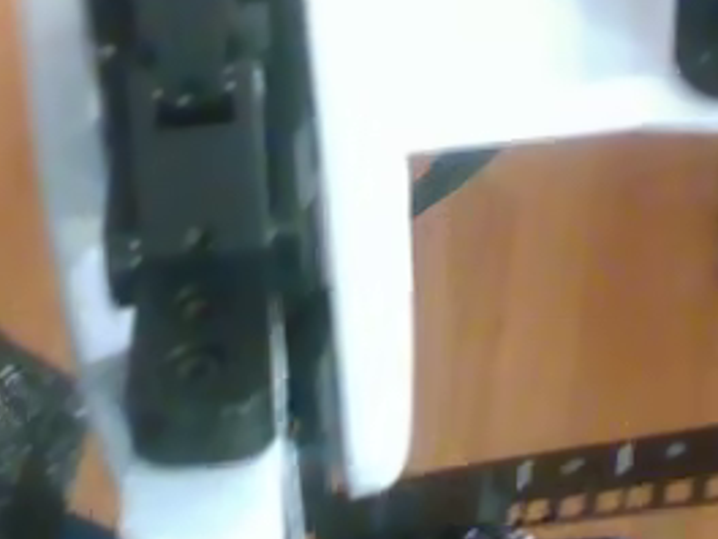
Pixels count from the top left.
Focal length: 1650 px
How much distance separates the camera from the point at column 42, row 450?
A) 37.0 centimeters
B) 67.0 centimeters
B) 67.0 centimeters
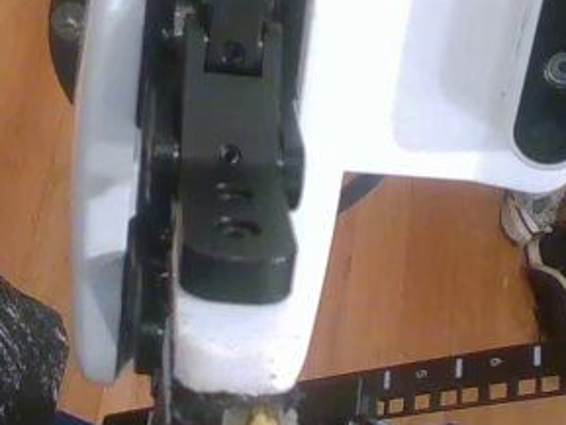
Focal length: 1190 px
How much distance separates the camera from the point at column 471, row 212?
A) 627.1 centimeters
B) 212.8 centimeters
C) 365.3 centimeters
C) 365.3 centimeters
